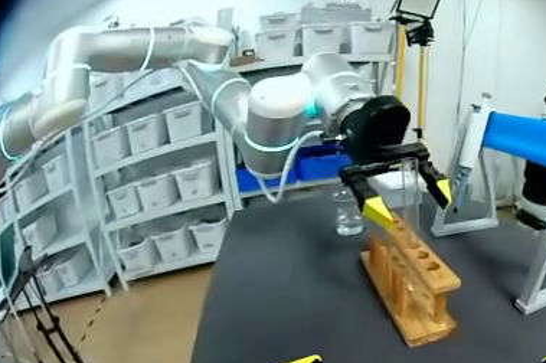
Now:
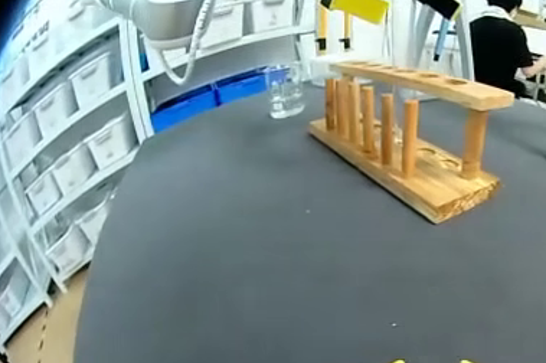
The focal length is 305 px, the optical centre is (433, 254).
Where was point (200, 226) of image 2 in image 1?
[283, 316]
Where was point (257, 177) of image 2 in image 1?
[320, 291]
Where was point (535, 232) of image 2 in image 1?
[465, 361]
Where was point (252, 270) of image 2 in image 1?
[310, 352]
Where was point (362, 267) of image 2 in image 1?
out of view
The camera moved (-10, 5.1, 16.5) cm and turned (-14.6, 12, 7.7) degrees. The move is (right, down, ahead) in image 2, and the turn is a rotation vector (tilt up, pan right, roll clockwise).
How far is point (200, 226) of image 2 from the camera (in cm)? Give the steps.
Same point in image 1: (283, 316)
Lens distortion: too large to triangulate
Depth by eye ≈ 20.0 cm
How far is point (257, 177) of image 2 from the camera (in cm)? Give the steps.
Same point in image 1: (320, 291)
Lens distortion: too large to triangulate
Depth by eye ≈ 25.6 cm
